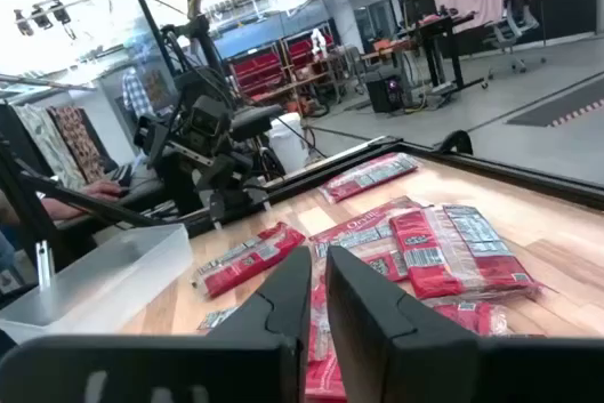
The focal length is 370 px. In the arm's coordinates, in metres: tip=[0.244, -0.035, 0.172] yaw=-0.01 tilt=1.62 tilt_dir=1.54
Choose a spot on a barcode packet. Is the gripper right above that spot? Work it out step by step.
Barcode packet: pixel (465, 266)
Where the gripper would land: below the image
Offset right in the image ≈ 0.111 m
Offset up in the image ≈ 0.203 m
Image right, in the arm's axes = (cos(yaw), sin(yaw)) = (cos(-0.01), sin(-0.01)) = (1.000, -0.010)
Image up, in the arm's axes = (-sin(yaw), cos(yaw)) = (0.010, 1.000)
Move = offset right × image right + offset up × image up = 0.111 × (1.000, -0.010) + 0.203 × (0.010, 1.000) = (0.113, 0.202) m
Goal = tip + move = (0.244, -0.035) + (0.113, 0.202) = (0.357, 0.167) m
Distance to move = √(0.113² + 0.202²) = 0.231 m
Lined up (within 0.02 m)? 0.231 ≥ 0.02, so no
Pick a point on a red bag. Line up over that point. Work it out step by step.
Red bag: pixel (264, 250)
Where the gripper would land: below the image
Offset right in the image ≈ -0.094 m
Offset up in the image ≈ 0.381 m
Image right, in the arm's axes = (cos(yaw), sin(yaw)) = (cos(-0.01), sin(-0.01)) = (1.000, -0.010)
Image up, in the arm's axes = (-sin(yaw), cos(yaw)) = (0.010, 1.000)
Move = offset right × image right + offset up × image up = -0.094 × (1.000, -0.010) + 0.381 × (0.010, 1.000) = (-0.090, 0.382) m
Goal = tip + move = (0.244, -0.035) + (-0.090, 0.382) = (0.154, 0.347) m
Distance to move = √((-0.090)² + 0.382²) = 0.392 m
Lined up to begin with (within 0.02 m)? 0.392 ≥ 0.02, so no
